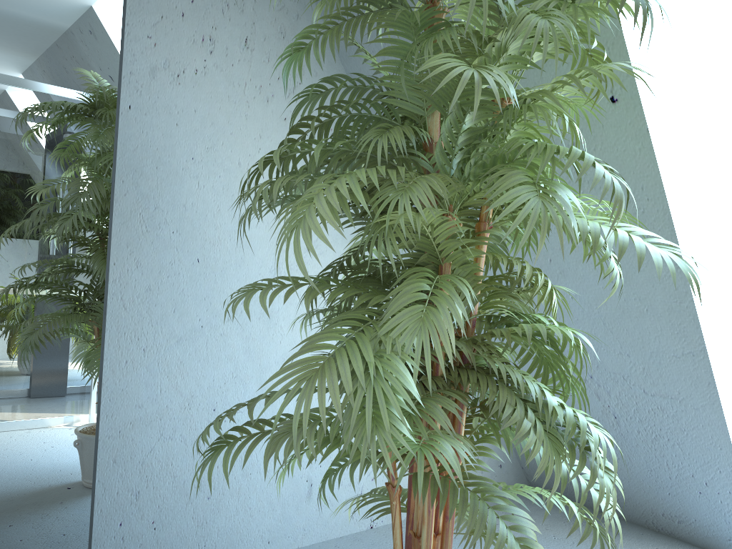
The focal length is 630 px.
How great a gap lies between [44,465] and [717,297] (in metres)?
2.20

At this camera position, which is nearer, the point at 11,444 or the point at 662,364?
the point at 11,444

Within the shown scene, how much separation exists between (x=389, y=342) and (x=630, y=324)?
1498 mm

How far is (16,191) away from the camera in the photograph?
180 centimetres

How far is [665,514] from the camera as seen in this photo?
273 cm

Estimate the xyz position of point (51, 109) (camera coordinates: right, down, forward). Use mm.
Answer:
(-917, -483, 1850)

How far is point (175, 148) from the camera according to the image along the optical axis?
6.81 ft

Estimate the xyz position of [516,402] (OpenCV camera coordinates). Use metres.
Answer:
(0.29, 0.25, 1.24)

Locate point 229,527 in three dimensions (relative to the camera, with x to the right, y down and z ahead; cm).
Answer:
(-48, 90, 225)

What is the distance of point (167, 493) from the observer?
210cm

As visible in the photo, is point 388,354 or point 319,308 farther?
point 319,308

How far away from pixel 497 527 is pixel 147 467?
1.55 m

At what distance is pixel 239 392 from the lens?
226 centimetres

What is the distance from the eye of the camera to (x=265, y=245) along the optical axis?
230cm

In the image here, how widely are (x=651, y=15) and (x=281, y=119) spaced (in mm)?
1513

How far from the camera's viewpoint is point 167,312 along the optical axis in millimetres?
2077

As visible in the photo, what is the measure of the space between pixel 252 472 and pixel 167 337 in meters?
0.61

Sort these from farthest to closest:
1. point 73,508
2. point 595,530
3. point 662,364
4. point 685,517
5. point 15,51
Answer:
point 685,517 → point 662,364 → point 73,508 → point 15,51 → point 595,530

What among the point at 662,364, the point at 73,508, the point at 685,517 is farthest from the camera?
the point at 685,517

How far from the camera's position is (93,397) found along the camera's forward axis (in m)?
1.96

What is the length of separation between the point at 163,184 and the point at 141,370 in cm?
60

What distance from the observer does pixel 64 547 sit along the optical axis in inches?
75.5

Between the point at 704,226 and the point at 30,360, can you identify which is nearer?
the point at 30,360
